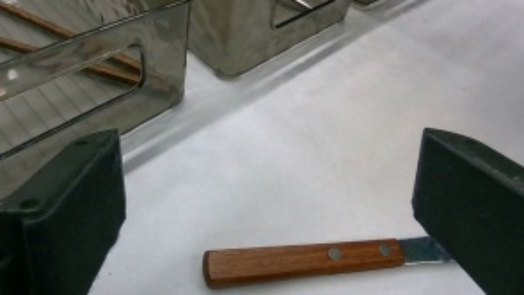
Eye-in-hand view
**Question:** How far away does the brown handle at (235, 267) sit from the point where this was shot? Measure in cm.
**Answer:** 17.2 cm

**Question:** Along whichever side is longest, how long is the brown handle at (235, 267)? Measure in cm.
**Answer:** 9.6 cm

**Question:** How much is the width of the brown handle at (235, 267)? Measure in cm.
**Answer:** 1.3 cm

